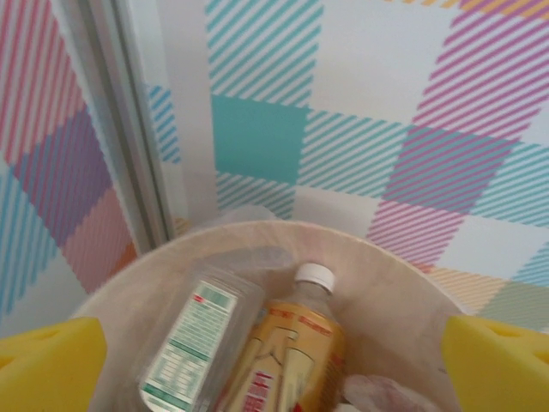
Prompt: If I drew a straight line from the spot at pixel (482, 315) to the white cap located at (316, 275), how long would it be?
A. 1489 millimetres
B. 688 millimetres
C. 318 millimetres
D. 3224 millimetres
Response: C. 318 millimetres

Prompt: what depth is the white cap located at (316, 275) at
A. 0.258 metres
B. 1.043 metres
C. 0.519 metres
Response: A. 0.258 metres

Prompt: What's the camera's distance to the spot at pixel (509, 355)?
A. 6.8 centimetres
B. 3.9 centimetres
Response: A. 6.8 centimetres

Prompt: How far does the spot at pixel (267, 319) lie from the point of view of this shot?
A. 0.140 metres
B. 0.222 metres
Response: B. 0.222 metres

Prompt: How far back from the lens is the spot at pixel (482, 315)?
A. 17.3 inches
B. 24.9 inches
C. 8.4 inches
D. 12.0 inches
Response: A. 17.3 inches

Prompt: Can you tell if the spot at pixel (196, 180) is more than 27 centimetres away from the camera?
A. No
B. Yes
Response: B. Yes

